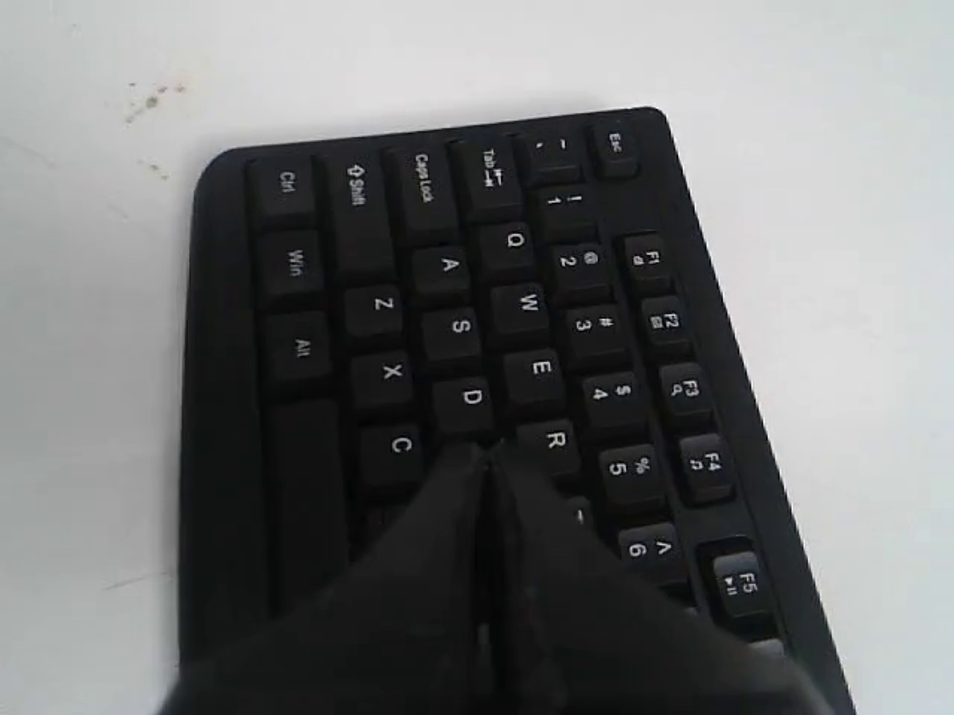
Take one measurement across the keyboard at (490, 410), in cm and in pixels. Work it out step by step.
Real span: about 14.7 cm
Endpoints: (184, 410), (756, 410)
Span in the image = 756 - 184 = 572 px
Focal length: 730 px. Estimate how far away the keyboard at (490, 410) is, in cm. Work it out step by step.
Depth = focal length * real span / span in the image = 730 * 14.7 / 572 = 18.8 cm
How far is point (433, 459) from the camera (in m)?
0.179
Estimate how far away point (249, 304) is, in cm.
19.3
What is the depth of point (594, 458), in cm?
18.3
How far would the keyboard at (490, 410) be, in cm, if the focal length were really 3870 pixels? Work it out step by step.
Depth = focal length * real span / span in the image = 3870 * 14.7 / 572 = 99.5 cm
